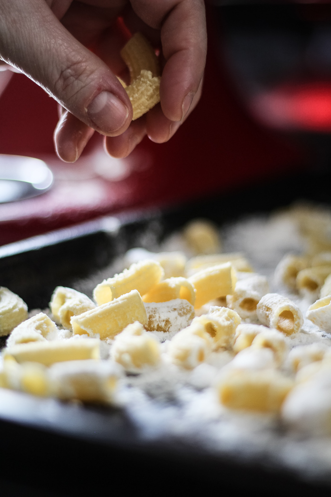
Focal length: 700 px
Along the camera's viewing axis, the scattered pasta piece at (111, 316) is 303 millimeters out.
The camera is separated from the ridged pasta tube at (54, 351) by 271 millimeters.
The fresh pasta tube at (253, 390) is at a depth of 241 millimeters.
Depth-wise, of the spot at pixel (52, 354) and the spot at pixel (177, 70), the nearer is the spot at pixel (52, 354).
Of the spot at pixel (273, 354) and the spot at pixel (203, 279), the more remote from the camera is the spot at pixel (203, 279).
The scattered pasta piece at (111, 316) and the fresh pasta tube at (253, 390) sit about 85 millimeters from each other.
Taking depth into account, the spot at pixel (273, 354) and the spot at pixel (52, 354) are 86 millimeters apart.
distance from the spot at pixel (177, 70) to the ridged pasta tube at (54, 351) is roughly 147 millimeters
